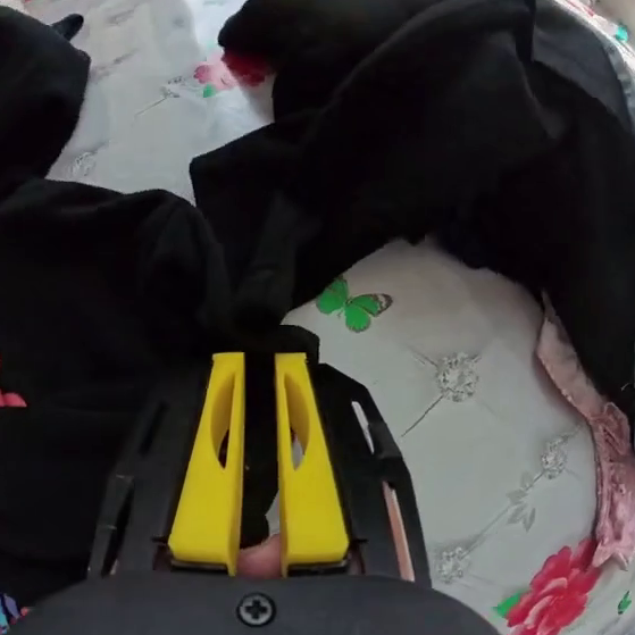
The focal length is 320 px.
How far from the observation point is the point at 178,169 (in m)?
0.24

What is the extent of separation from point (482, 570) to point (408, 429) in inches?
6.26

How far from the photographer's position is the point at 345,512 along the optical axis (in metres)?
0.06

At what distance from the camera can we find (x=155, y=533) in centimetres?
5.0

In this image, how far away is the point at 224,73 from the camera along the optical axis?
270 millimetres

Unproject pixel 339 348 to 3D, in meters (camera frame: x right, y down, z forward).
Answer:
(0.016, 0.021, 0.228)

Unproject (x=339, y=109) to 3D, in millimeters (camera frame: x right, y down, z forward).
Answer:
(19, -125, 176)

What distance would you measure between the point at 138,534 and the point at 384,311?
0.21m

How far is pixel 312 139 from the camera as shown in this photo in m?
0.19

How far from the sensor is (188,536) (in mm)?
51

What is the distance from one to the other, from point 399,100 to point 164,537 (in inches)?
8.99

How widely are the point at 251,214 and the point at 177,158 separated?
4.01 inches

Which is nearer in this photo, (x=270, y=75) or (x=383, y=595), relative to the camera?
(x=383, y=595)

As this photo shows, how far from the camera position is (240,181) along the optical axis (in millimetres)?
226

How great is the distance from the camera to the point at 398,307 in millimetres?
239

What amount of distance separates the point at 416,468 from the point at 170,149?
334mm

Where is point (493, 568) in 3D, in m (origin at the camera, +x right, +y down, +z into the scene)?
(0.174, 0.209, 0.211)

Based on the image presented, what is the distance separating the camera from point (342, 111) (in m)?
0.18

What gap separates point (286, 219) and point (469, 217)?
13.5 cm

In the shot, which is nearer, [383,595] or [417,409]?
[383,595]

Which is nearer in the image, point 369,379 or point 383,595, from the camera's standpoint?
point 383,595
